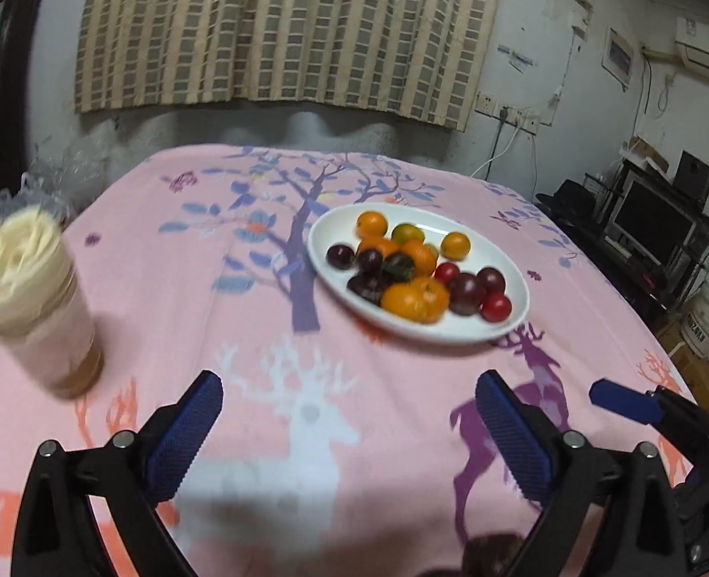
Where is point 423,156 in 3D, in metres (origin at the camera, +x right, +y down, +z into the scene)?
(0.266, -0.506, 1.107)

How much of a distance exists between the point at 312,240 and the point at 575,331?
345mm

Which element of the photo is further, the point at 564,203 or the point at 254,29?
the point at 564,203

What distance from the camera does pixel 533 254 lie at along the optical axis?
1.547 feet

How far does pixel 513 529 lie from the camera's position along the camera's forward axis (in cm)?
14.5

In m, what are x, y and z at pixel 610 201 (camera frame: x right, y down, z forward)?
(1.321, -0.447, 1.153)

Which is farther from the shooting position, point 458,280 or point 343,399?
point 458,280

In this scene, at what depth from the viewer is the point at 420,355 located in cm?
26.0

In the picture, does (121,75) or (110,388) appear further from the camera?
(121,75)

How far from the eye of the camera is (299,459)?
173mm

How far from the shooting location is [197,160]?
0.501 metres

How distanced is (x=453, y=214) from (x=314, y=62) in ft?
2.394

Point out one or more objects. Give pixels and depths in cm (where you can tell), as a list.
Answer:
- checked beige curtain (277, 30): 63.7 cm
- cream-coloured lid (34, 304)
- pink cloth-covered tabletop (160, 309): 23.7 cm
- white oval ceramic plate (454, 332)

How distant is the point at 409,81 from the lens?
0.798 metres

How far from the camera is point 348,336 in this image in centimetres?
26.1

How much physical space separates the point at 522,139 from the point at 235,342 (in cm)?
136.9

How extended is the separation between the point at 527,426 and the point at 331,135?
1.106 m

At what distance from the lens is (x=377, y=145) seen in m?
1.055
